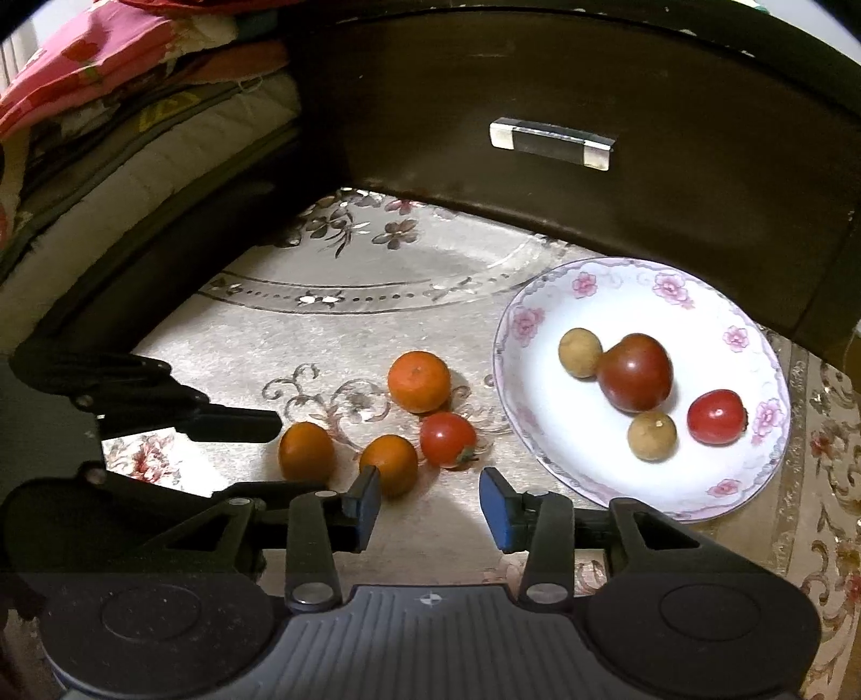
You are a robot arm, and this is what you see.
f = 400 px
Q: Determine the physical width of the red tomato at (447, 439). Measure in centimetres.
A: I'd estimate 3.0 cm.
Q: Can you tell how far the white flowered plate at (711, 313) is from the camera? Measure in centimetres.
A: Somewhere near 21.9 cm.
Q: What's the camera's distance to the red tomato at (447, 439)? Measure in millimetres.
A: The camera is 196 mm from the red tomato at (447, 439).
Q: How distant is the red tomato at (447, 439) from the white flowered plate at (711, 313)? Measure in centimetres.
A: Roughly 19.7 cm in a straight line.
